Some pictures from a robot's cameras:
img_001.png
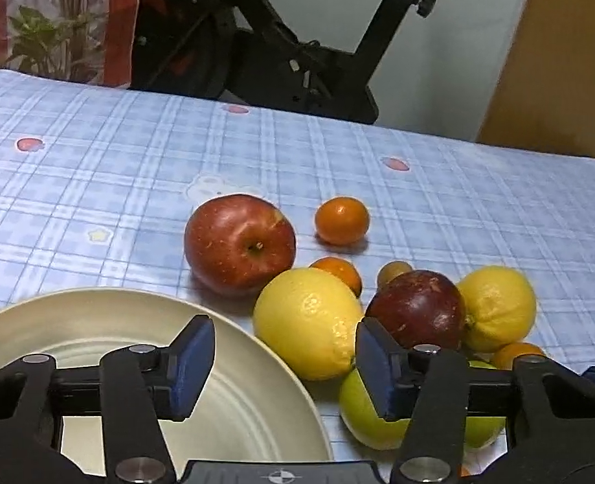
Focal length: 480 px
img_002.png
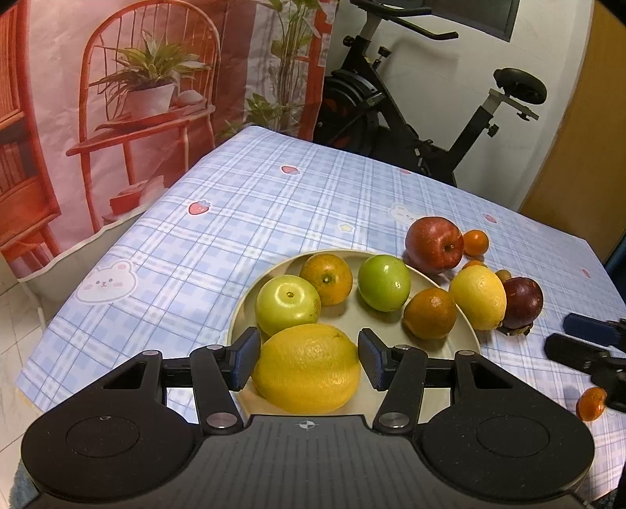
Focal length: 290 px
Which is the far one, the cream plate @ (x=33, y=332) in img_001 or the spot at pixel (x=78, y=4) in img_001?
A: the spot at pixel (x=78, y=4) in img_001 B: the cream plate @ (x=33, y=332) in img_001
A: the spot at pixel (x=78, y=4) in img_001
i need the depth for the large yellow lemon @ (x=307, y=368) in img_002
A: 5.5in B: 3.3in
A: 5.5in
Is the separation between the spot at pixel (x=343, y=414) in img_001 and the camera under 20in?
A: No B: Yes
B: Yes
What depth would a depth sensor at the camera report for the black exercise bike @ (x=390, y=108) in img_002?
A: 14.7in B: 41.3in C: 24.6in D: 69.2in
B: 41.3in
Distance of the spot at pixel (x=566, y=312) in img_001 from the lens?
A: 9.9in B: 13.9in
B: 13.9in
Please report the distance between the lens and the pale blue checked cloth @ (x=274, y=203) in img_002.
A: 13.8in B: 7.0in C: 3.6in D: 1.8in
A: 13.8in
